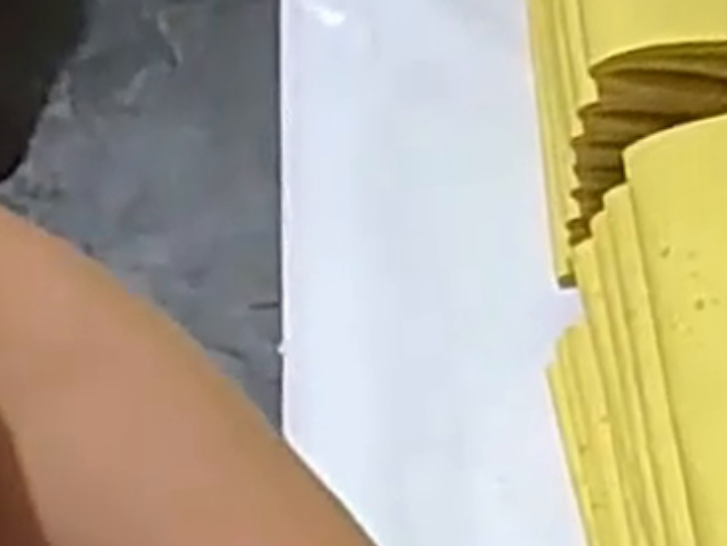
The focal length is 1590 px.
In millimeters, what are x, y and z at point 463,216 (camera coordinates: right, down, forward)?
(44, -25, 697)

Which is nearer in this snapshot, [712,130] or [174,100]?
[712,130]

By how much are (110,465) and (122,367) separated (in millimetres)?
22

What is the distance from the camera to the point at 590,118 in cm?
46.2

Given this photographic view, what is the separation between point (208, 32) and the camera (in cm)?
192.0

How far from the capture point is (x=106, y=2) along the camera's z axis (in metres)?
2.04

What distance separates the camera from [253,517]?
1.090 feet

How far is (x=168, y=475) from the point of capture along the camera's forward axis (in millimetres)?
327

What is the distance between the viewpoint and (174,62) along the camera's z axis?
1.84m

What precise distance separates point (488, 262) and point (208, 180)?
1.14 metres

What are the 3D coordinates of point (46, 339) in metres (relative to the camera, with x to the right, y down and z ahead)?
(-0.066, 0.014, 0.337)

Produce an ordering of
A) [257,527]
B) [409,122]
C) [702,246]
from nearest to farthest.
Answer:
[257,527] → [702,246] → [409,122]

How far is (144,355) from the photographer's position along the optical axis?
1.114ft

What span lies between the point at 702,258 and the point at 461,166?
26.9 centimetres

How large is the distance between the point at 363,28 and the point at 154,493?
1.128ft

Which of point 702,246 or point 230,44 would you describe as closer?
point 702,246

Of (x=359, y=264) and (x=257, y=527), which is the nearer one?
(x=257, y=527)

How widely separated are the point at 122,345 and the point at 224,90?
1.49 meters

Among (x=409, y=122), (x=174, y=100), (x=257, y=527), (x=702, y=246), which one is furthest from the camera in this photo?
(x=174, y=100)

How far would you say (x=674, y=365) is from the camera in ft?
1.34

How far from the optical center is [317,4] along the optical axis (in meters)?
0.63

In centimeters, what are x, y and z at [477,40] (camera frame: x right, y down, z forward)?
(4.5, -9.2, 63.5)
